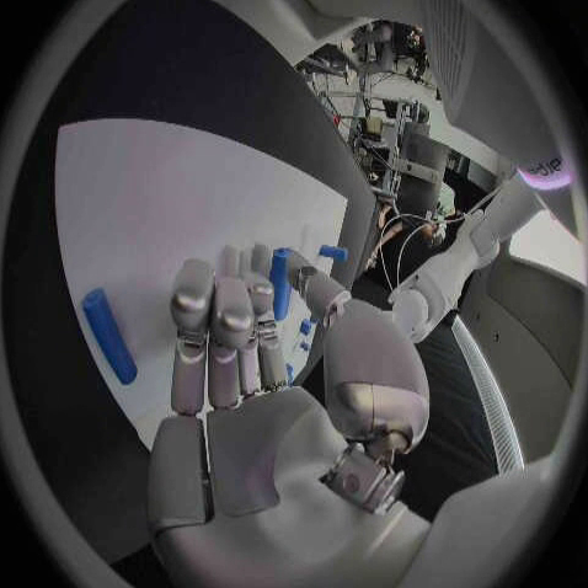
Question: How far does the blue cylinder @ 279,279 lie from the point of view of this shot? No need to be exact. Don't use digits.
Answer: One hundred fifty-six millimetres.

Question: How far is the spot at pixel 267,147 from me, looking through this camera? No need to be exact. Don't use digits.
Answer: One hundred twenty-four millimetres.

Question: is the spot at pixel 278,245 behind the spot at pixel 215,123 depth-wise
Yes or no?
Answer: Yes.

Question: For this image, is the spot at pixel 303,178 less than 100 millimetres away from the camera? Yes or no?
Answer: No.

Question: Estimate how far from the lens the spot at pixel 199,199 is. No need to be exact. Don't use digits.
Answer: Ninety-four millimetres.

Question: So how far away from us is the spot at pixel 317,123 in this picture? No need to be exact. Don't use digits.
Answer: One hundred sixty-three millimetres.

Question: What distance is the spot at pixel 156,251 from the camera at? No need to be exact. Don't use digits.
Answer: Eighty millimetres.

